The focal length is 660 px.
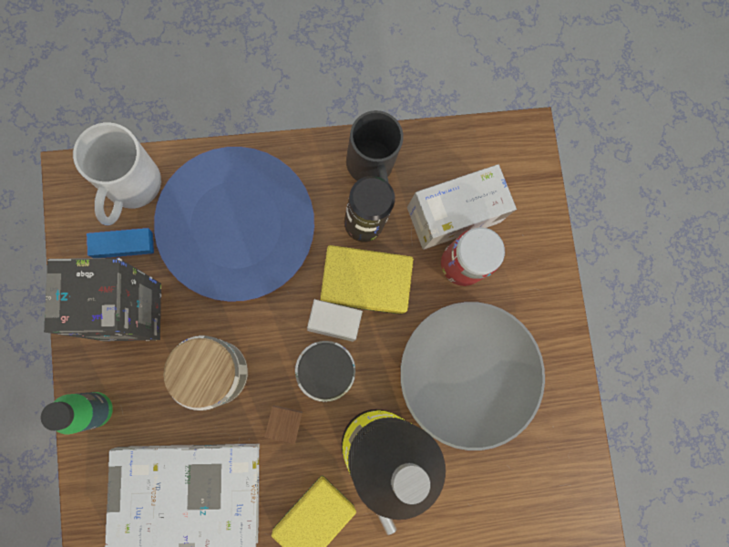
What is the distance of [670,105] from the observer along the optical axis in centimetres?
183.1

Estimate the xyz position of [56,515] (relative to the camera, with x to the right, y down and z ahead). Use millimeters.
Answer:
(-726, 571, 1548)

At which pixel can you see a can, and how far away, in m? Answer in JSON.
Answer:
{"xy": [368, 208], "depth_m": 0.749}

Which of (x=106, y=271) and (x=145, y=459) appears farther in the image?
(x=145, y=459)

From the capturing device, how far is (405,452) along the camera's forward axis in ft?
1.880

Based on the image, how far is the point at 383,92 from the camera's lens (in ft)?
5.809

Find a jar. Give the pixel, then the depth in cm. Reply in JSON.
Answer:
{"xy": [472, 256], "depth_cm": 78.2}

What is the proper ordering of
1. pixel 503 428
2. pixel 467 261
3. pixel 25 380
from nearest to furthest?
pixel 467 261
pixel 503 428
pixel 25 380

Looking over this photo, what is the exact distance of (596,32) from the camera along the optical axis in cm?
184.7

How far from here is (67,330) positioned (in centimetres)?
64.8

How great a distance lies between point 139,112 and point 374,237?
1102 mm

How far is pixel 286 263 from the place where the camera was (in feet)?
2.802

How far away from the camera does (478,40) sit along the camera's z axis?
5.956 feet

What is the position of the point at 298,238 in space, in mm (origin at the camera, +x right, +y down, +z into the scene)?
(-87, -46, 861)

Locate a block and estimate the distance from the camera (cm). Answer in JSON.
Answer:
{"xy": [283, 424], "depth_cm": 79.9}

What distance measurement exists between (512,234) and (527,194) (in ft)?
0.201

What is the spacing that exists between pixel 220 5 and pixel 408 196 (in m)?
1.164

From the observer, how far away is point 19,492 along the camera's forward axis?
1.549 meters

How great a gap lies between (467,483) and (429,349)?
0.177 meters
